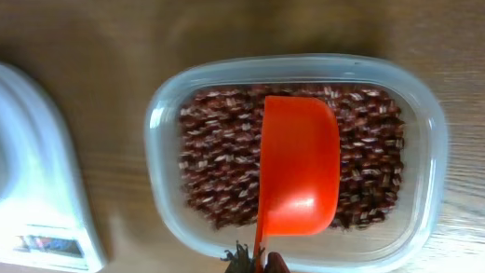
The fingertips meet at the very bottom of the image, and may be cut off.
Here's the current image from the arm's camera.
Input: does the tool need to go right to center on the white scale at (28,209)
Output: no
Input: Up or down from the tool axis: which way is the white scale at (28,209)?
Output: down
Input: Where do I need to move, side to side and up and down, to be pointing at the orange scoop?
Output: right by 1.2 cm, up by 2.4 cm
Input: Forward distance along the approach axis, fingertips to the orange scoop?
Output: 1.5 cm
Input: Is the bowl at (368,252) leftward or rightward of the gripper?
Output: right
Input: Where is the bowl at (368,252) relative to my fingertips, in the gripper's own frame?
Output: right by 6.0 cm, down by 5.0 cm, forward by 6.1 cm
